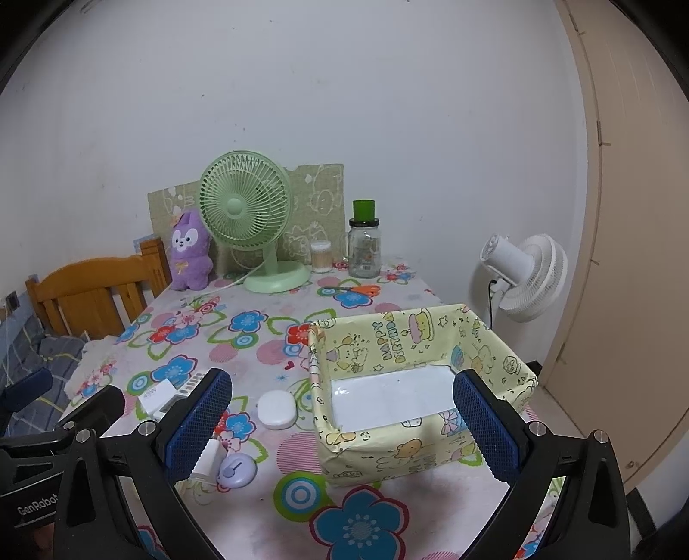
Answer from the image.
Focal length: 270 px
> Is the distance from the camera to the paper-wrapped box at x=422, y=457 smaller than the distance from the camera to the spot at pixel x=308, y=151? (Y/N)
Y
> How far from the paper-wrapped box at x=422, y=457 is the spot at pixel x=293, y=306? (Unit: millimeters)
Approximately 408 millimeters
> How far from the camera would you say the spot at pixel x=191, y=278 is? (Unit: millimeters)
Approximately 620 millimeters
> How long would a straight line from the spot at pixel x=503, y=255 to the spot at pixel x=352, y=83 be? (Unit: millimeters)
Approximately 634 millimeters
> What depth does the camera see the spot at pixel x=293, y=306 at? (Unit: millimeters)
Approximately 537 millimeters
> distance from camera to the spot at pixel x=503, y=255? (Unit: millimeters)
Approximately 636 millimeters
> At what distance from the camera does the spot at pixel x=352, y=83 appear? (Unit: millimeters)
Approximately 552 millimeters
